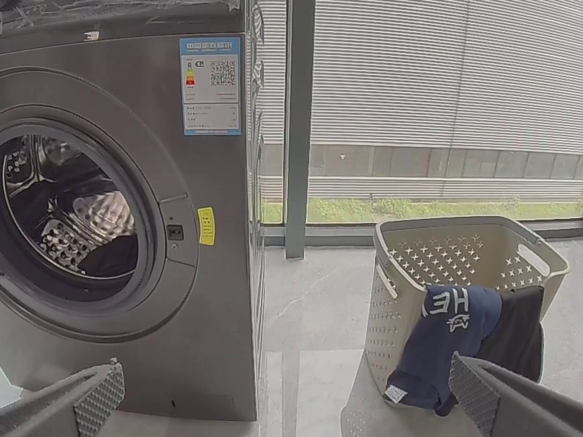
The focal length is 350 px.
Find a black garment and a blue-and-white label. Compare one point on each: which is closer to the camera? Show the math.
Black garment: pixel (514, 345), depth ≈ 54.5 cm
Blue-and-white label: pixel (210, 62), depth ≈ 36.0 cm
Comparison: 36.0 < 54.5
Answer: blue-and-white label
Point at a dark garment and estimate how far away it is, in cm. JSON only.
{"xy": [461, 317], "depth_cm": 49.6}
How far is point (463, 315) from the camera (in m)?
0.50
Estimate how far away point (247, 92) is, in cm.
37.9
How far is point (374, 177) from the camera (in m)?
1.27
